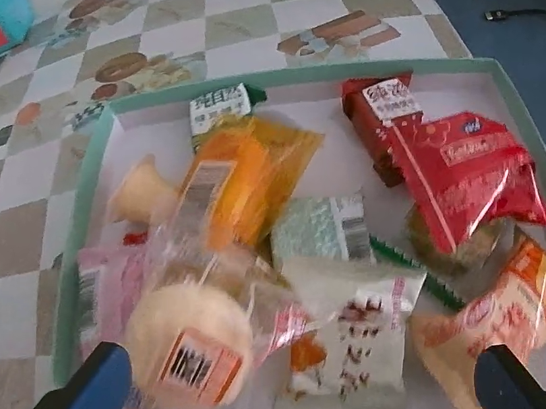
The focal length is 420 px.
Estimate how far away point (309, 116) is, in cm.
28.3
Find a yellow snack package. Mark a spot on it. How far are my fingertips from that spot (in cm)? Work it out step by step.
Where the fingertips would meet: pixel (303, 338), depth ≈ 12.9 cm
Yellow snack package: pixel (245, 173), depth ≈ 19.2 cm
Forward = object depth - fingertip depth = 19.2 - 12.9 = 6.3 cm
Right of the fingertips ≈ -2.7 cm
Down from the fingertips ≈ -6.0 cm
Total distance = √(forward² + right² + down²) = √(6.3² + (-2.7)² + (-6.0)²) = 9.1 cm
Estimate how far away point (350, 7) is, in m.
0.347
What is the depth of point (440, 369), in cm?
17.4
